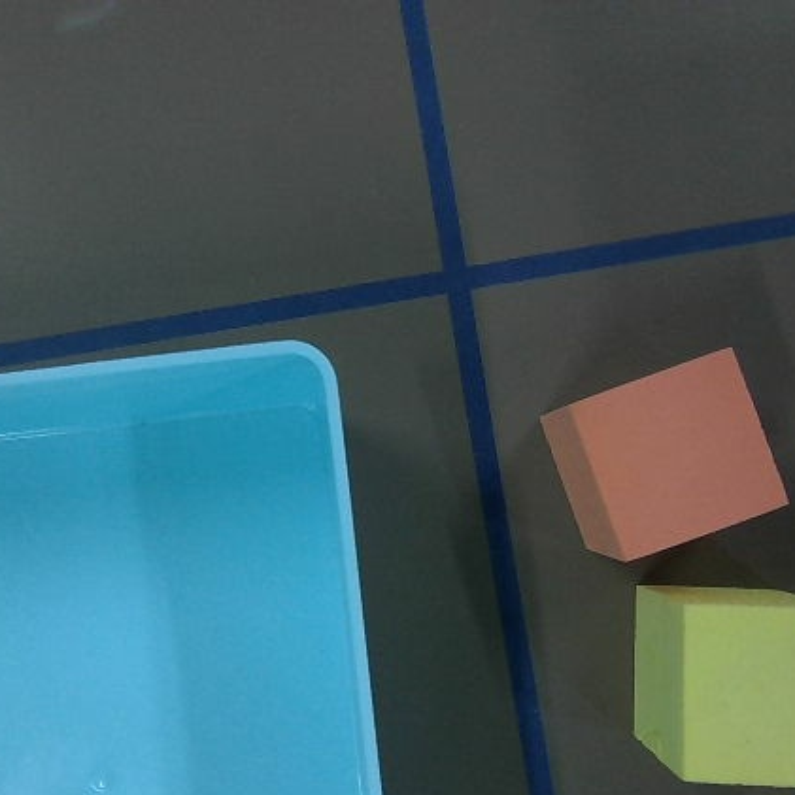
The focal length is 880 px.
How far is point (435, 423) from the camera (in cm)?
37.9
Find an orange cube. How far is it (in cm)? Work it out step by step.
Pixel: (663, 457)
Opposite edges: (635, 380), (692, 538)
Apparent size = sqrt((692 - 635)^2 + (538 - 380)^2) = 168 px
Actual size ≈ 6.1 cm
Distance = focal length * actual size / apparent size = 880 * 6.1 / 168 = 32.0 cm
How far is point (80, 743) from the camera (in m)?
0.38
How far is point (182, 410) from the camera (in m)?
0.37
